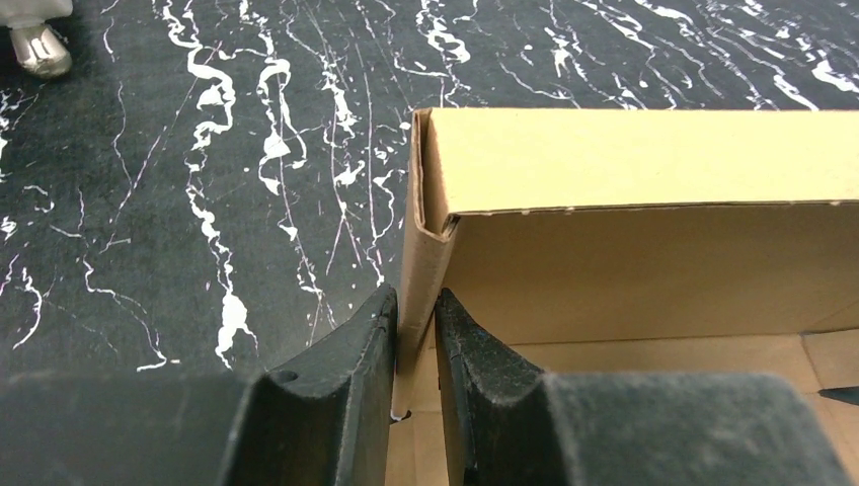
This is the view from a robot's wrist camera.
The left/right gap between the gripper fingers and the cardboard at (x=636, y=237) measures 69 millimetres to the right.
